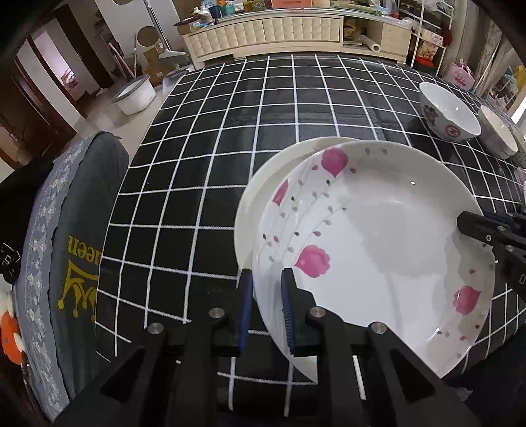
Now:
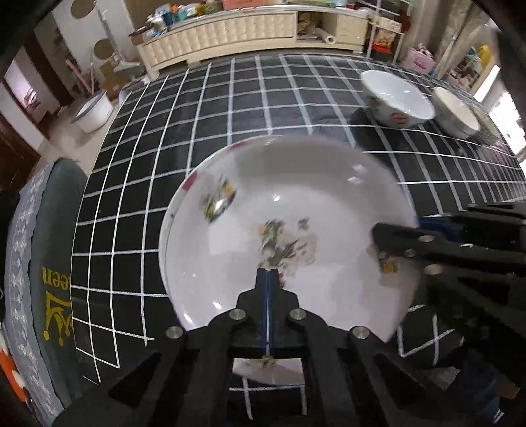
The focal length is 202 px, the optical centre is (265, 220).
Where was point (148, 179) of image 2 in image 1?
[208, 156]
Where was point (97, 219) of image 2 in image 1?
[144, 190]
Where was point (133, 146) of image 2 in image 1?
[190, 124]
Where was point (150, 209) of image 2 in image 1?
[209, 185]
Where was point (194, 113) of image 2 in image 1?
[257, 100]
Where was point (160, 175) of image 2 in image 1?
[222, 153]
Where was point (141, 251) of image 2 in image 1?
[195, 228]
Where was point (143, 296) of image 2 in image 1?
[191, 274]
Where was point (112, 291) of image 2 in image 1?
[152, 266]
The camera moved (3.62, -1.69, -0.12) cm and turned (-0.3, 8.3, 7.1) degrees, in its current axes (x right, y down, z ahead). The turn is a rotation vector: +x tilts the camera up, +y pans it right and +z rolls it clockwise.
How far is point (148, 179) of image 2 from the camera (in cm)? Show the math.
Match in image 1: (208, 156)
Lens distortion: too large to triangulate
Estimated depth ≈ 22.6 cm
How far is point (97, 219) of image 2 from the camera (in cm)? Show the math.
Match in image 1: (144, 190)
Lens distortion: too large to triangulate
Estimated depth ≈ 20.8 cm
